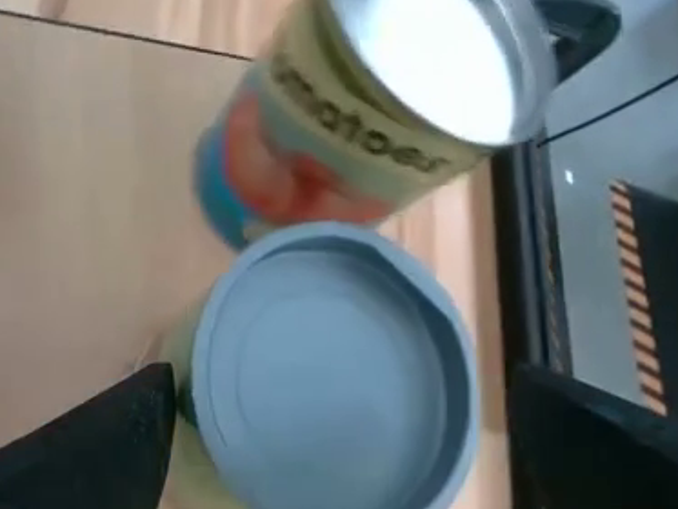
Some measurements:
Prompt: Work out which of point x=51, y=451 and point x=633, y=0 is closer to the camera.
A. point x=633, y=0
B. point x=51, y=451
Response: B

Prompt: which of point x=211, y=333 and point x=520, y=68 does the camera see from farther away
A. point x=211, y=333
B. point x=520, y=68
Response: B

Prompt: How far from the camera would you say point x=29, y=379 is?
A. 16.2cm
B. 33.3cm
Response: A

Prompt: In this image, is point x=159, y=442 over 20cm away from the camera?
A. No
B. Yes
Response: A

